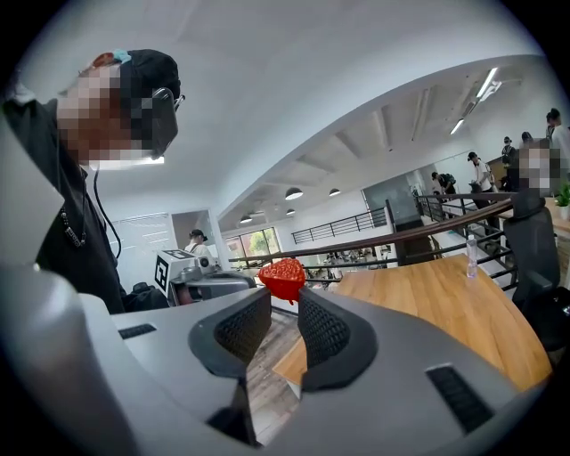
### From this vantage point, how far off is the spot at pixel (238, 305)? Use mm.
roughly 76mm

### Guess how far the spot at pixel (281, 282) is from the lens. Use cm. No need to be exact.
roughly 11cm

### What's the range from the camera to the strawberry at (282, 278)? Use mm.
roughly 108mm

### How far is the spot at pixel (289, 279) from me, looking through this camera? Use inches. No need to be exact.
roughly 4in

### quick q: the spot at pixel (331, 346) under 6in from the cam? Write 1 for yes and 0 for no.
1

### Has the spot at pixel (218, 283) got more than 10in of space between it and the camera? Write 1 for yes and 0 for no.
0

